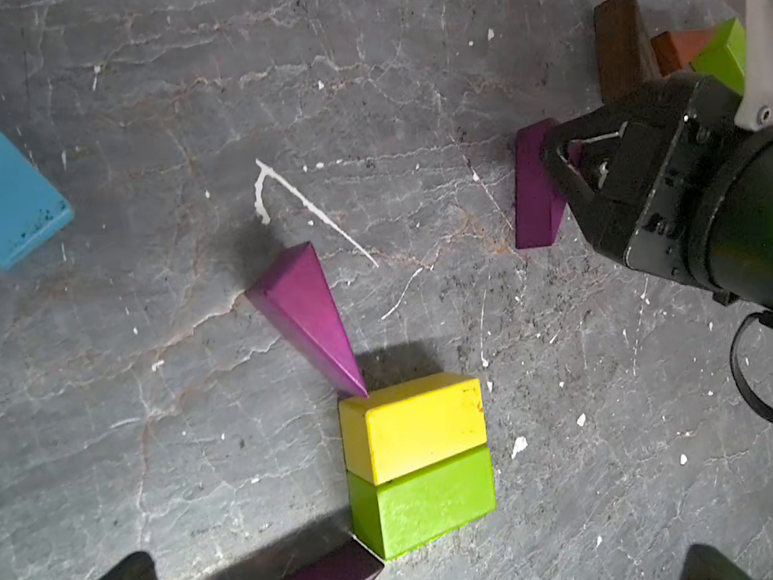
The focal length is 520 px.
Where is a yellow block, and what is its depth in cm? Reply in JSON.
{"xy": [418, 421], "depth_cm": 22.3}
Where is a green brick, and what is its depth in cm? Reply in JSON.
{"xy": [408, 509], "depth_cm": 21.8}
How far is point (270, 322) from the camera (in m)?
0.219
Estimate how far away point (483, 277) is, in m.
0.282
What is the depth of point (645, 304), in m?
0.357
